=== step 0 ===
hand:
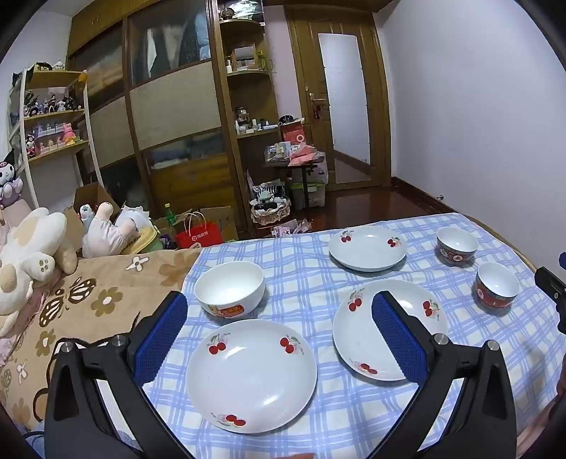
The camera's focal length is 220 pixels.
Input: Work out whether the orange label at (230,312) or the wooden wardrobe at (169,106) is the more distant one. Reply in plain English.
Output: Looking at the orange label at (230,312) and the wooden wardrobe at (169,106), the one further back is the wooden wardrobe.
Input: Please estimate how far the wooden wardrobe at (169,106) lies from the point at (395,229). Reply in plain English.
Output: Going straight from the wooden wardrobe at (169,106) to the point at (395,229) covers 145.1 centimeters.
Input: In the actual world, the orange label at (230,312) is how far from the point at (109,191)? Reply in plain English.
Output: The Euclidean distance from the orange label at (230,312) to the point at (109,191) measures 181.7 centimeters.
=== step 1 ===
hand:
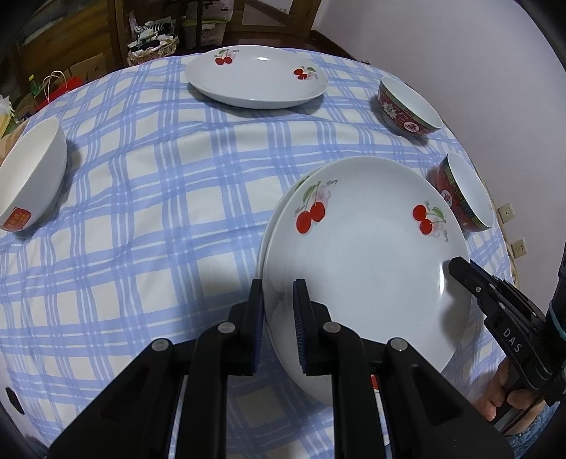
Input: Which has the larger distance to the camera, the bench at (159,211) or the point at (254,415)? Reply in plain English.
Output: In terms of distance to the camera, between the bench at (159,211) and the point at (254,415) the larger belongs to the bench at (159,211).
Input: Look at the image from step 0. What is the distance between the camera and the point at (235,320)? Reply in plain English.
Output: Relative to the camera, the point at (235,320) sits at a depth of 36.9 centimeters.
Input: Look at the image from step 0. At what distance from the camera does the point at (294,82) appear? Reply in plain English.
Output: Looking through the camera, the point at (294,82) is about 162.5 centimeters away.
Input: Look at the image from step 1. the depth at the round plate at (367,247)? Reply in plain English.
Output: From the lens, the round plate at (367,247) is about 16.4 centimeters away.
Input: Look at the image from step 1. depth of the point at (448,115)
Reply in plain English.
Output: The estimated depth of the point at (448,115) from the camera is 78.9 centimeters.
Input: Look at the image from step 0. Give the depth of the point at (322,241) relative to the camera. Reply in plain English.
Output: The camera sees the point at (322,241) at a depth of 55.5 centimeters.
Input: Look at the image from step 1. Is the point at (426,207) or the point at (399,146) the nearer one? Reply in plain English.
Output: Measured from the camera, the closer of the point at (426,207) and the point at (399,146) is the point at (426,207).
